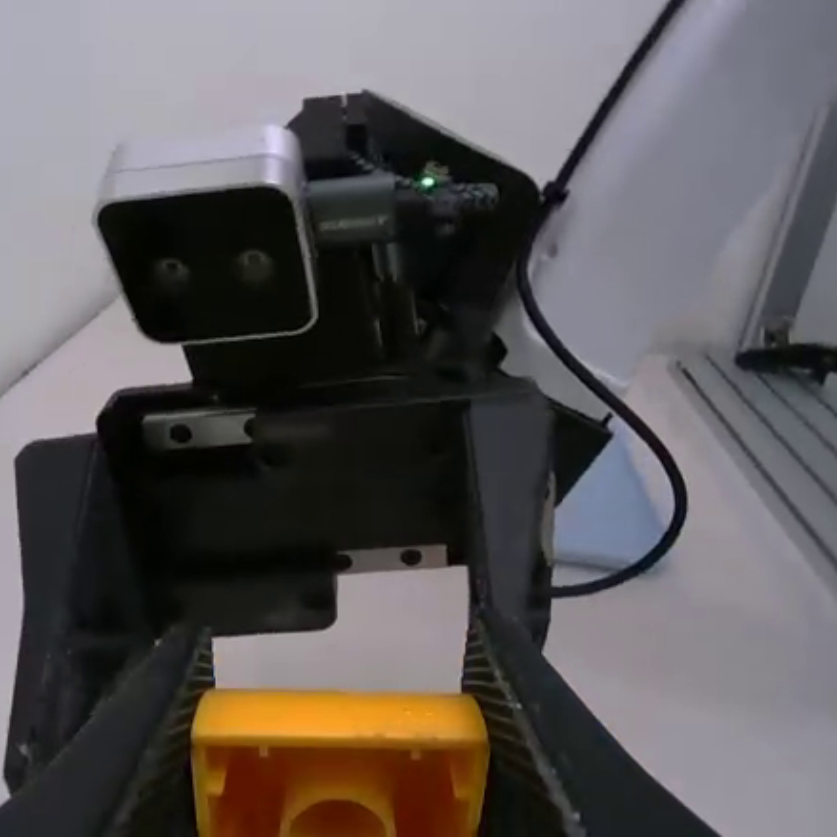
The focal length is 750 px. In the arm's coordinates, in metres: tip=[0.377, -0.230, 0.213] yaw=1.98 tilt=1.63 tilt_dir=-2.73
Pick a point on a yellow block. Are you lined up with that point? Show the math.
Yellow block: pixel (286, 761)
Where the gripper would land if it went straight down: below the image
Error right in the image ≈ -0.005 m
Error up in the image ≈ -0.015 m, ignoring height (the point only appears above the landing spot because of the viewpoint)
Image right, in the arm's axes = (cos(yaw), sin(yaw)) = (cos(1.98), sin(1.98)) = (-0.398, 0.917)
Image up, in the arm's axes = (-sin(yaw), cos(yaw)) = (-0.917, -0.398)
Move = error right * image right + error up * image up = -0.005 * (-0.398, 0.917) + (-0.015) * (-0.917, -0.398) = (0.016, 0.001) m
New position = tip + move = (0.377, -0.230) + (0.016, 0.001) = (0.393, -0.229) m
Distance to move = sqrt(0.016^2 + 0.001^2) = 0.016 m
Lined up (within 0.02 m)? 0.016 < 0.02, so yes
